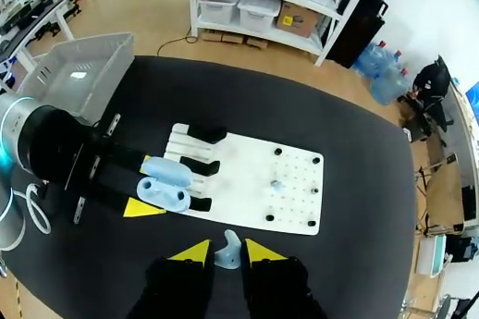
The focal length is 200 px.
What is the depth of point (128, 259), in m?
0.28
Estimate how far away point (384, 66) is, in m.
1.24
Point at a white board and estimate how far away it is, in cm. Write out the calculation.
Location: (242, 193)
Edges: (235, 225), (252, 138)
Size in the image = √((252 − 235)² + (225 − 138)²) = 89 px
Actual size ≈ 15.8 cm
Distance = focal length × actual size / size in the image = 200 × 15.8 / 89 = 35.5 cm
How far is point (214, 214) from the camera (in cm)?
31.2
